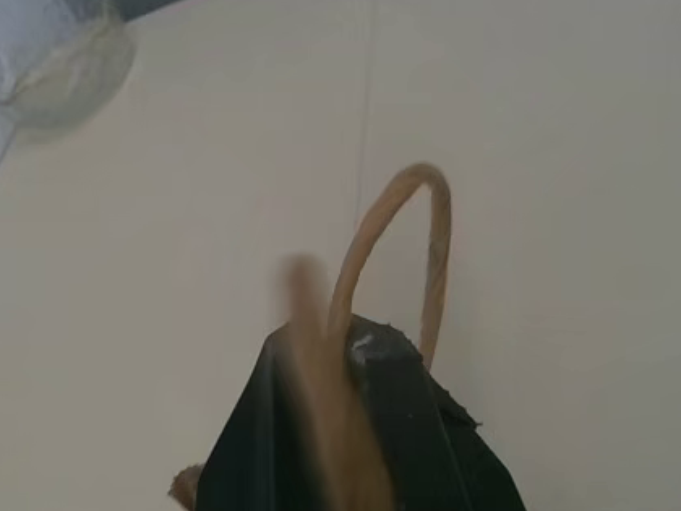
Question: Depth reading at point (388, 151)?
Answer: 0.394 m

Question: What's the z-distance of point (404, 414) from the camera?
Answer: 0.071 m

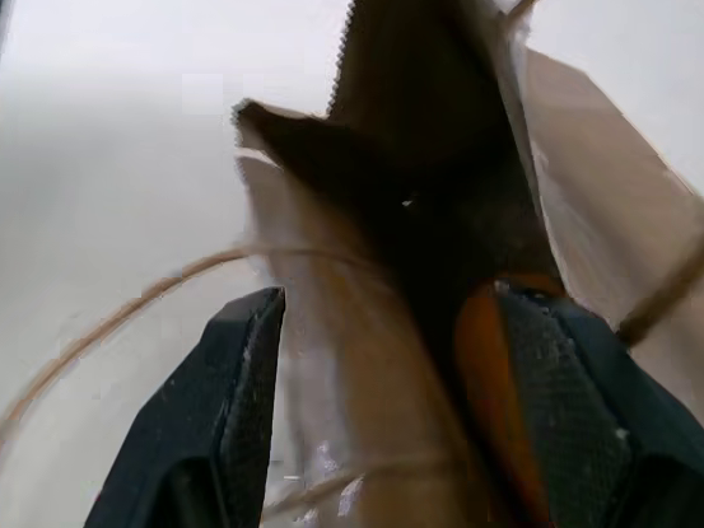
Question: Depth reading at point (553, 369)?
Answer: 0.077 m

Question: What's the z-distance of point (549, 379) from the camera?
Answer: 0.079 m

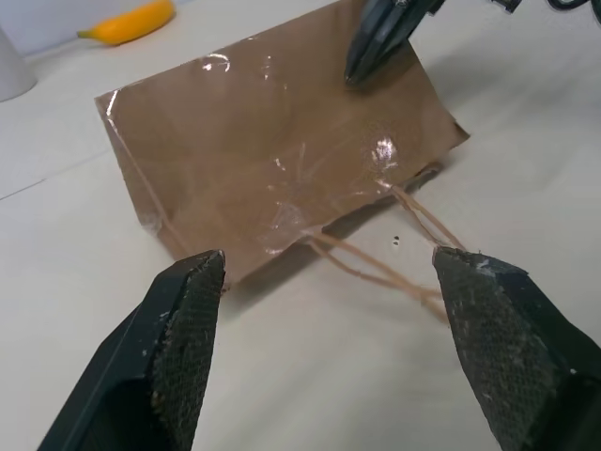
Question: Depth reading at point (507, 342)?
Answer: 0.068 m

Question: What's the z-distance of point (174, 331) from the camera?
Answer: 0.065 m

